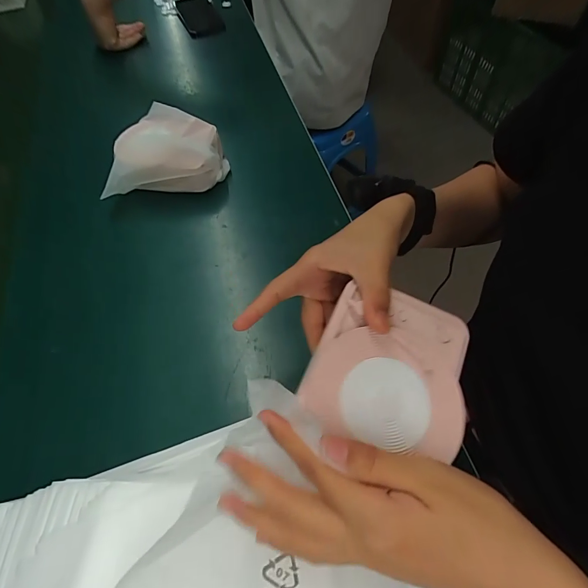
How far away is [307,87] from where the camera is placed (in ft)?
2.780

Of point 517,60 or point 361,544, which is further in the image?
point 517,60

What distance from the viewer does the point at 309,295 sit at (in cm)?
28.6

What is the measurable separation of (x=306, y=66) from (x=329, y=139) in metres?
0.207

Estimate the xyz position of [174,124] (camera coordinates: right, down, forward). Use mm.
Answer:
(-164, -232, 485)

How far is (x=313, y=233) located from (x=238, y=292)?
129 mm

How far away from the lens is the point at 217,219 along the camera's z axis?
488 millimetres

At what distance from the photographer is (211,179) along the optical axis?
49.7cm

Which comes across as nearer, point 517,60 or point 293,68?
point 293,68

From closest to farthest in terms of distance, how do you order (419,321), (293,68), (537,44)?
(419,321) < (293,68) < (537,44)

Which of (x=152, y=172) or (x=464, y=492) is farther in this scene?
(x=152, y=172)

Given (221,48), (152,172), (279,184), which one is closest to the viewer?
(152,172)

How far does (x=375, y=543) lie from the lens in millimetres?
165

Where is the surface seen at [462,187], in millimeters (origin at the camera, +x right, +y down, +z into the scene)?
(177, -111, 371)

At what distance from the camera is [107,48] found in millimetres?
709

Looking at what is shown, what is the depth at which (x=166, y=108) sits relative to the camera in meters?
0.506

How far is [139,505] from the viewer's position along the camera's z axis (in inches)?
10.61

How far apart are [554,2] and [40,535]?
77.60 inches

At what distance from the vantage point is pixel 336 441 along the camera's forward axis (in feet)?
0.620

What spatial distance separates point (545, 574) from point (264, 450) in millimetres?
152

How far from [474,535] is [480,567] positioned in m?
0.016

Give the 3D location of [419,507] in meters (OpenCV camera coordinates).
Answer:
(0.060, 0.102, 0.169)

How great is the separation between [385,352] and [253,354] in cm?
18.0
